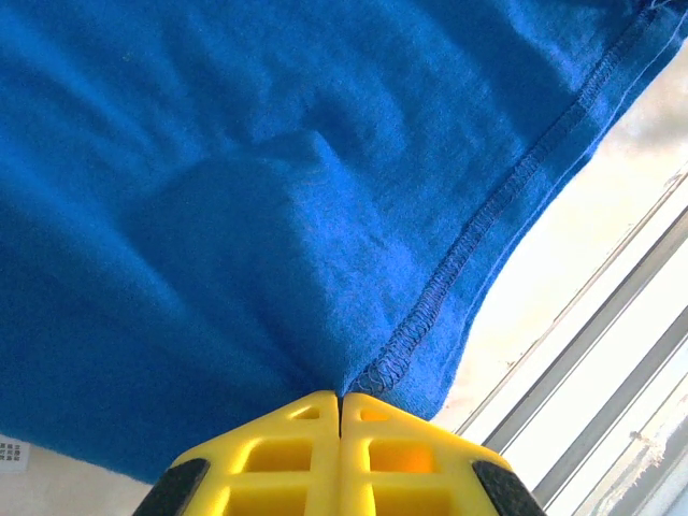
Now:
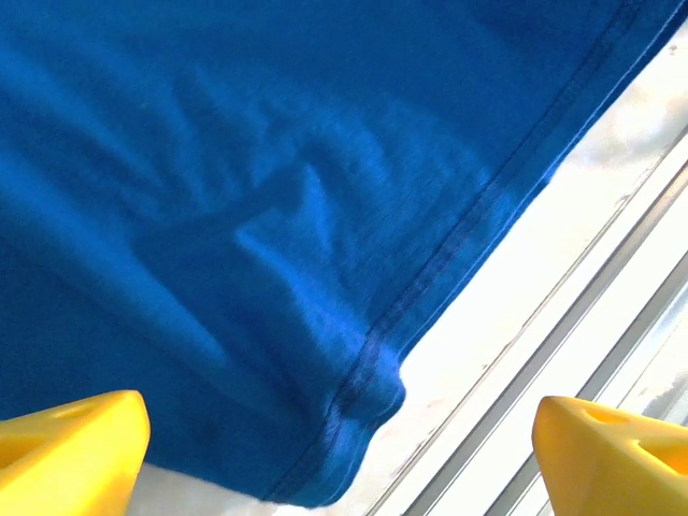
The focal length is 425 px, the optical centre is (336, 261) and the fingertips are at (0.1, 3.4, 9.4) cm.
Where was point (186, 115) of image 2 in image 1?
[177, 68]
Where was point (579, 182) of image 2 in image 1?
[624, 161]
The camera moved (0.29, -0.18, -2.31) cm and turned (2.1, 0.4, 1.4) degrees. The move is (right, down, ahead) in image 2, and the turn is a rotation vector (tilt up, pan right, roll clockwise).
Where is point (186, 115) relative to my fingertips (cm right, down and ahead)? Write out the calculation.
In image 1: (177, 68)
Lens distortion: small
Corrected for the turn = (177, 68) rotated by (-2.1, -0.4, -1.4) degrees = (172, 90)
Shift in y = 90 - 115 = -25 px
Pixels from centre = 90 - 261 = -171 px
Depth = (focal length × move down - pixels from centre × move ahead) / shift = (425 × (-0.18) - (-171) × (-2.31)) / (-25) = (-76.5 - 395.01) / (-25) = -471.51 / (-25) = 18.9 cm
Right of the camera ≈ -6.8 cm
Down from the camera ≈ -6.6 cm
From the fingertips = (right, down, depth) - fingertips = (-6.8, -6.6, 18.9) - (0.1, 3.4, 9.4) = (-6.9, -10.0, 9.5) cm
Is that point where the fingertips would close? no
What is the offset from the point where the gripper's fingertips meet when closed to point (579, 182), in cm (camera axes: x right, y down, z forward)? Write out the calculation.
In image 1: (624, 161)
Lens distortion: small
Corrected for the turn = (624, 161) rotated by (-2.1, -0.4, -1.4) degrees = (615, 171)
Shift in x = 615 - 579 = 36 px
Pixels from centre = 615 - 336 = 279 px
Depth = (focal length × move right - pixels from centre × move ahead) / shift = (425 × 0.29 - 279 × (-2.31)) / 36 = (123.25 - (-644.49)) / 36 = 767.74 / 36 = 21.3 cm
Right of the camera = (x - centre x) × depth / focal length = (579 - 336) × 21.3 / 425 = 12.2 cm
Down from the camera = (y - centre y) × depth / focal length = (182 - 261) × 21.3 / 425 = -4.0 cm
From the fingertips = (right, down, depth) - fingertips = (12.2, -4.0, 21.3) - (0.1, 3.4, 9.4) = (12.1, -7.4, 11.9) cm
Is that point where the fingertips would close? no
